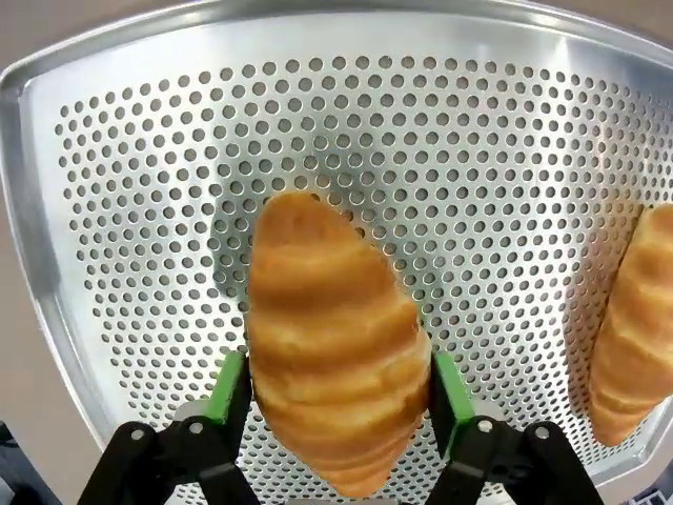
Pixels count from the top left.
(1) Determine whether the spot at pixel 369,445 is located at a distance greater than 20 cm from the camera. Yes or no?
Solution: No
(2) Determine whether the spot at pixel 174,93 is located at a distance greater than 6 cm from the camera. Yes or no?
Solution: Yes
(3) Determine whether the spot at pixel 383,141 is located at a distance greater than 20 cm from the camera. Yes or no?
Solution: No
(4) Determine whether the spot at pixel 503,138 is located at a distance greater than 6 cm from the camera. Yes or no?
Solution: Yes
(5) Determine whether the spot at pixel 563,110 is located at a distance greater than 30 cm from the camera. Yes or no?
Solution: No
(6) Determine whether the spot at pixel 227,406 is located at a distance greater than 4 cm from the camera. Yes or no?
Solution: Yes
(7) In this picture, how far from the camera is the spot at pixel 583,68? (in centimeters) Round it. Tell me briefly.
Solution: Maybe 12 cm.
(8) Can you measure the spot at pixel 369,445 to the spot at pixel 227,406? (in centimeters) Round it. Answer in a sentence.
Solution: I get 5 cm.
